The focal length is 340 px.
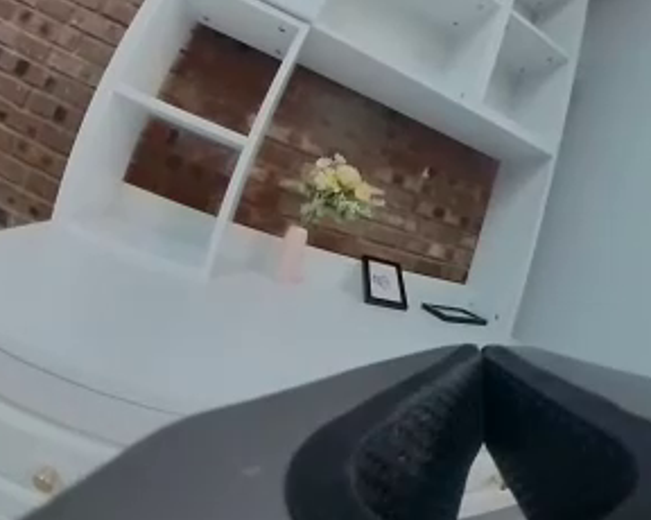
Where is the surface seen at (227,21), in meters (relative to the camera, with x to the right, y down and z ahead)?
(-0.248, -0.479, 0.656)

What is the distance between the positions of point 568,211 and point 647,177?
314 millimetres

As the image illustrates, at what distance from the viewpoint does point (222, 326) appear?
485mm

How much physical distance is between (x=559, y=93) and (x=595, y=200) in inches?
15.75

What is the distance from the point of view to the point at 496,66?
2.817 feet

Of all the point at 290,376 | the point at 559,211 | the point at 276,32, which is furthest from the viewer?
the point at 559,211

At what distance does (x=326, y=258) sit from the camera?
2.916 feet

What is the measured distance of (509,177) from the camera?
0.88 m

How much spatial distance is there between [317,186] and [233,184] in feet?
0.68

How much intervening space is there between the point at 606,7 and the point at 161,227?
176.2 cm

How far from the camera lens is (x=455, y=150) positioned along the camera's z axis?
98.1 cm

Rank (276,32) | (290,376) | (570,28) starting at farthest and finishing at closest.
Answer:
(570,28) → (276,32) → (290,376)

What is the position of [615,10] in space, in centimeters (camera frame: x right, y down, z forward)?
(109.5, -99.8, 77.4)

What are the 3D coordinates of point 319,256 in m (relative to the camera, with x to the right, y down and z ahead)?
(-0.014, -0.008, 0.883)

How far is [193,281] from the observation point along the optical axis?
0.61m

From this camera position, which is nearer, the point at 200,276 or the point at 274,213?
the point at 200,276

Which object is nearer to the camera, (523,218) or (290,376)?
(290,376)

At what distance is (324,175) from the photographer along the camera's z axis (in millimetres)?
753

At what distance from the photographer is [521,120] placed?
0.84m

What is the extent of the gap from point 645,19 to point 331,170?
1278 mm

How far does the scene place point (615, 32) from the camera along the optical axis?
0.78 metres

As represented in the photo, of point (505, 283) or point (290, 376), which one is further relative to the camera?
point (505, 283)

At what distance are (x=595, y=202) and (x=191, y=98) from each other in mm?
1221
